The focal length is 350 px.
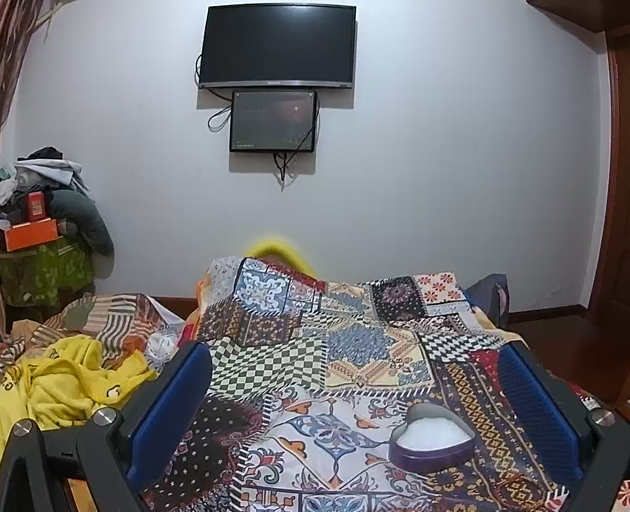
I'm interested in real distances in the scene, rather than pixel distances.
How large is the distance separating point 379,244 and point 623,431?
1.690 meters

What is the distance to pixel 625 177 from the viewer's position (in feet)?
4.584

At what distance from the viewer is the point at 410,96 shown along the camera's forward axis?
4.968 ft

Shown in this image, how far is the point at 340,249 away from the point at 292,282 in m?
0.852

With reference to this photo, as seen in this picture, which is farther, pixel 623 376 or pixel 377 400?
pixel 623 376

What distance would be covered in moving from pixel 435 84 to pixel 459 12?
1.606ft

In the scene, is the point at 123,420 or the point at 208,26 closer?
the point at 123,420

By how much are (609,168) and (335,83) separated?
1.800 m

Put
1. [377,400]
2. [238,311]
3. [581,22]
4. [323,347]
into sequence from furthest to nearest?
[581,22] > [238,311] > [323,347] > [377,400]

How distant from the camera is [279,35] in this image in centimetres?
135.8

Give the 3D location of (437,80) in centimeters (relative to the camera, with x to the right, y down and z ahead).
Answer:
(59.6, -88.4, 149.2)

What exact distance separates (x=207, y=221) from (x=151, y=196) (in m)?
0.332

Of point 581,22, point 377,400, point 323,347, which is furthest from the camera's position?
point 581,22

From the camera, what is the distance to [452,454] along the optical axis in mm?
314

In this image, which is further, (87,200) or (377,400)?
(87,200)

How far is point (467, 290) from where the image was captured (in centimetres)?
168.7

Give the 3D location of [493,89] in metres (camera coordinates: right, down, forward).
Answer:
(0.931, -0.892, 1.502)

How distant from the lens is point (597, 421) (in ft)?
0.183

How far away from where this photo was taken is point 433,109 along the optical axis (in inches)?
60.37

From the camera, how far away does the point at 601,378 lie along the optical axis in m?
1.215

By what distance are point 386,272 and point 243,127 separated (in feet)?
3.317

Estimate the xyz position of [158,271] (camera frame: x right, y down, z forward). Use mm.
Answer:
(-835, 83, 1699)

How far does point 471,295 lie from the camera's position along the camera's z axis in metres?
1.644
